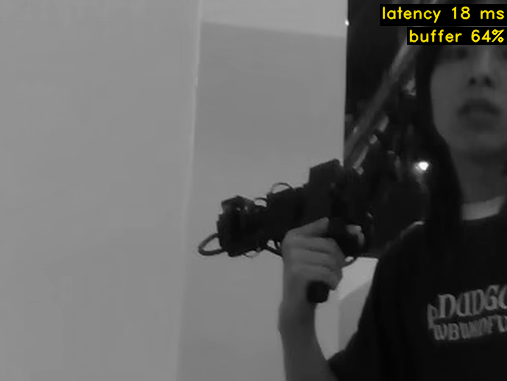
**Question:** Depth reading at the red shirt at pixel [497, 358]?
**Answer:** 101.8 cm

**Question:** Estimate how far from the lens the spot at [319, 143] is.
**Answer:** 187.6 cm

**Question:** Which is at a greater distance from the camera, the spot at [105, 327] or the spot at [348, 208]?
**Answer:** the spot at [348, 208]

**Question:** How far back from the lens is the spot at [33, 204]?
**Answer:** 82.1 cm

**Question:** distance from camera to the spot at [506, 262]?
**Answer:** 104.8 cm

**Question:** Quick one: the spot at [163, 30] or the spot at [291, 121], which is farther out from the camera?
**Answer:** the spot at [291, 121]

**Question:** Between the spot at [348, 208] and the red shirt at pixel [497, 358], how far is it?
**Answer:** 24.8 cm

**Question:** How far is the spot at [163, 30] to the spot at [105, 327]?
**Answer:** 30.5 cm

